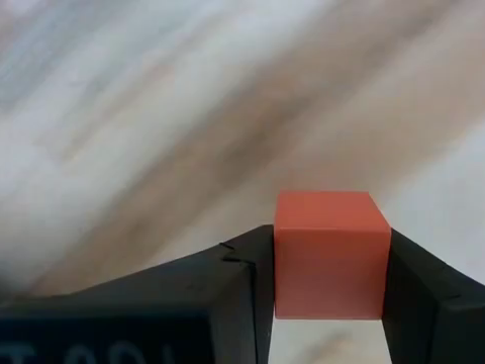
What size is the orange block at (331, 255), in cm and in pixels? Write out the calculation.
Physical size ≈ 3.9 cm
Edge pixels: (331, 317), (332, 192)
Apparent size = √((332 − 331)² + (317 − 192)²) = 125 px
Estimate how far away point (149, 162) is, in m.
0.124
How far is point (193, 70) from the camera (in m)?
0.115
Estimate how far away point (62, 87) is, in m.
0.111
